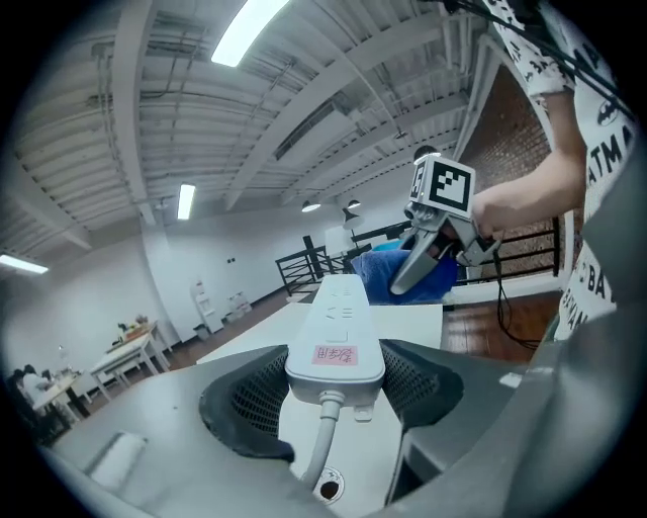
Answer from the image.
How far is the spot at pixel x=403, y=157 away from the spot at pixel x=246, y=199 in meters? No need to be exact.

about 4.7 meters

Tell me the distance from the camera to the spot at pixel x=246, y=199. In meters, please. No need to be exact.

about 3.8 meters

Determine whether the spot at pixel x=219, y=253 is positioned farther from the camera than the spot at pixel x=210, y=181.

yep

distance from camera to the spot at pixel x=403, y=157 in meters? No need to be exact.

about 3.7 meters

